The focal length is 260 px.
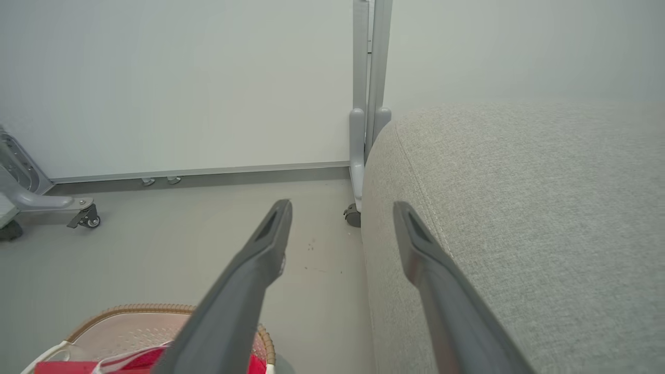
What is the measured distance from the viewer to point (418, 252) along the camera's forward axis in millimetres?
81

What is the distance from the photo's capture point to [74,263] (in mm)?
602

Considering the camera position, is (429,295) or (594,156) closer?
(429,295)

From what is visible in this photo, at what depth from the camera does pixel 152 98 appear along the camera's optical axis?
2.025 feet

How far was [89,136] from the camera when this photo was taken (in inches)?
26.29

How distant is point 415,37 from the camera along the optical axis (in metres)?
0.558

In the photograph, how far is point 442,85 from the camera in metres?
0.623

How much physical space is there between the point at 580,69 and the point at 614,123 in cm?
49.6

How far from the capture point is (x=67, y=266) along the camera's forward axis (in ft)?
1.964

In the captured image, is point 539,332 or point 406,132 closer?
point 539,332

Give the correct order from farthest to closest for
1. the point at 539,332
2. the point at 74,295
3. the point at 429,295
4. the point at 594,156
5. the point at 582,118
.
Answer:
the point at 74,295 → the point at 582,118 → the point at 594,156 → the point at 539,332 → the point at 429,295

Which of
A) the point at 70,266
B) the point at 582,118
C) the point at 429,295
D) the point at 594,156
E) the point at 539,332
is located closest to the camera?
the point at 429,295

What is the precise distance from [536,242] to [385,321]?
15.2cm

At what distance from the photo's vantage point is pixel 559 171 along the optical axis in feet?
0.726

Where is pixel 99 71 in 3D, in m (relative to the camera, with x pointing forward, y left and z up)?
(0.571, 0.542, 0.269)

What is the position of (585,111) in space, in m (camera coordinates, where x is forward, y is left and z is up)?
(0.308, -0.322, 0.096)

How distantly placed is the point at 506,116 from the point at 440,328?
33.7 centimetres

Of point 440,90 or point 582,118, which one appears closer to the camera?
point 582,118

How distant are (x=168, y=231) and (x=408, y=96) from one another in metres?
0.718

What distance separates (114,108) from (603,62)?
123.1 cm

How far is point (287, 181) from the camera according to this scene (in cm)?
81.1

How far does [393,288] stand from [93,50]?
0.775m

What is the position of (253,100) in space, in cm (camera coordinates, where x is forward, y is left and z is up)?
(63.3, 19.5, 21.5)
